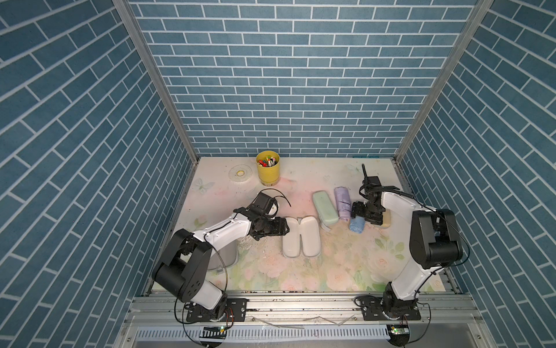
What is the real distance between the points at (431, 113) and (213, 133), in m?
1.080
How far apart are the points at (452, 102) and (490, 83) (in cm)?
16.6
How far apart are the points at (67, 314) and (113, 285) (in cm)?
14.1
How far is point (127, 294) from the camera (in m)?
0.747
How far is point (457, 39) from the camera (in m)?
0.803
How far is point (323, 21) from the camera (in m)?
0.755
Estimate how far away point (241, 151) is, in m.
1.240
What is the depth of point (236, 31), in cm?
78.0
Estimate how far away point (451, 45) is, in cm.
82.2
